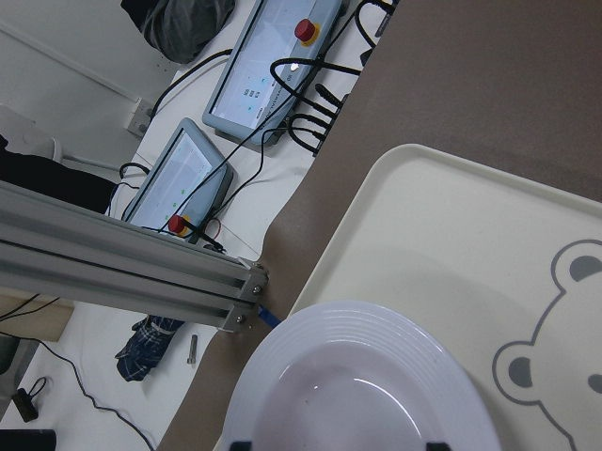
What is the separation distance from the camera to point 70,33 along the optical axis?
1848 millimetres

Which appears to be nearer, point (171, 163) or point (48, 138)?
point (171, 163)

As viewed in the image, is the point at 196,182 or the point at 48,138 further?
the point at 48,138

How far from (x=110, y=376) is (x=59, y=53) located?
161.2 cm

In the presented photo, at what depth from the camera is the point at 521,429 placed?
24.4cm

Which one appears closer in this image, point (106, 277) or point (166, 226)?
point (106, 277)

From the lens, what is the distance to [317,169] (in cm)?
42.4

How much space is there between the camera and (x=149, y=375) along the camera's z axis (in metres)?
0.696

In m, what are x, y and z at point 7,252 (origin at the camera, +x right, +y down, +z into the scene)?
(-0.187, 0.018, 0.274)

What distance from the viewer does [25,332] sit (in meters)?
0.922

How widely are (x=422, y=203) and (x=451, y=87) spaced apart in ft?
0.329

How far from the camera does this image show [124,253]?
1.066 ft

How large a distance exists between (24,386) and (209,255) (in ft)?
3.064

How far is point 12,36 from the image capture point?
1.717 meters

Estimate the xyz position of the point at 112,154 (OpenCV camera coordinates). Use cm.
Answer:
(-89.9, -33.0, 206.1)

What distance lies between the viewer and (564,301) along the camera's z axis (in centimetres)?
25.0

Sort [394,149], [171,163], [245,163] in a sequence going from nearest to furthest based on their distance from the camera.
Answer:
[394,149], [245,163], [171,163]

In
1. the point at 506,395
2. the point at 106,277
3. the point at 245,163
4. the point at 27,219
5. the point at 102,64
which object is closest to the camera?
the point at 506,395

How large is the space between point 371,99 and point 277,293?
0.661 feet

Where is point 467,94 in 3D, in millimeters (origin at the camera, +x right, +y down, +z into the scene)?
(129, -101, 339)

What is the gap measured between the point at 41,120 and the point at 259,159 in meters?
1.588

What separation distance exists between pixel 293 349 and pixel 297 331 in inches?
0.46

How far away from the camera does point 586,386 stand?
0.756 ft
